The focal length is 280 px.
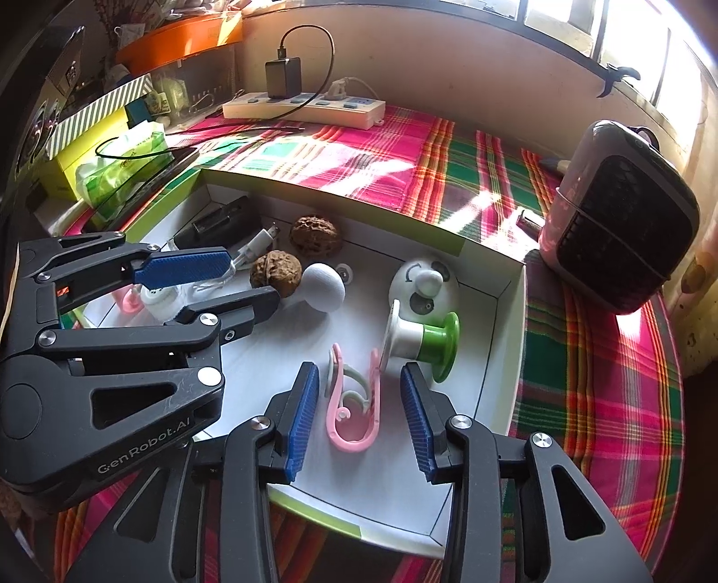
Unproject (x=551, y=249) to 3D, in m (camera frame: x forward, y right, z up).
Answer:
(0.165, 0.144, 0.038)

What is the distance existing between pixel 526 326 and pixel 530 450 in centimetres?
11.0

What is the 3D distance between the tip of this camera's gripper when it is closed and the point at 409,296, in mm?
47

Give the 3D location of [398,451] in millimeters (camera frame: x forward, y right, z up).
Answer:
(111, 19, -68)

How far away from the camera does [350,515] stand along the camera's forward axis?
0.094 m

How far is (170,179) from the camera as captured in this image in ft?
0.747

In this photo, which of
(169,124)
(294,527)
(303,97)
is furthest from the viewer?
(169,124)

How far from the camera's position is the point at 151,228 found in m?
0.155

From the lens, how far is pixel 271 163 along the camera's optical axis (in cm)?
23.8

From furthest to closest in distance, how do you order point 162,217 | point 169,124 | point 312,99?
point 169,124 → point 312,99 → point 162,217

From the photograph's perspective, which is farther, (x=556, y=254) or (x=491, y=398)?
(x=556, y=254)

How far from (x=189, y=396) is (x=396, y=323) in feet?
0.276

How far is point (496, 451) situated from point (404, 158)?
0.890 feet

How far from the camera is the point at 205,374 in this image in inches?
2.78

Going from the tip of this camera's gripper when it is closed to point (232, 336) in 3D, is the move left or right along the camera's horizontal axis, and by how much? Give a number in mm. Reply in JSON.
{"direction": "left", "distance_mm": 52}

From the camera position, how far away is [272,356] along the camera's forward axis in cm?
13.4

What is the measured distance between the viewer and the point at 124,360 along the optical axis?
0.061 metres

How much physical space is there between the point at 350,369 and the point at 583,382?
6.02 inches

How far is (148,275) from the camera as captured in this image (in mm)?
104

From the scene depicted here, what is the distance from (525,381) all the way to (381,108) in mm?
360

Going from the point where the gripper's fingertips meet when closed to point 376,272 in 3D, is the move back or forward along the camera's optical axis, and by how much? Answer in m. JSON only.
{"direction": "forward", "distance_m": 0.036}

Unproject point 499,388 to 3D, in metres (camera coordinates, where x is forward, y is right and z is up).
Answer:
(0.109, 0.065, -0.039)

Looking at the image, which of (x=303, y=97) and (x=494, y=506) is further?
(x=303, y=97)

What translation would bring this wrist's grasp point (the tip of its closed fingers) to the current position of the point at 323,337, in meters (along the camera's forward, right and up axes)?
(0.012, -0.018, 0.018)

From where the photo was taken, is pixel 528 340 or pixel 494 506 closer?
pixel 494 506

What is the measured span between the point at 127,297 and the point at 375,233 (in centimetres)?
16.2

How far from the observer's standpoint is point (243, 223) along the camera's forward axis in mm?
169
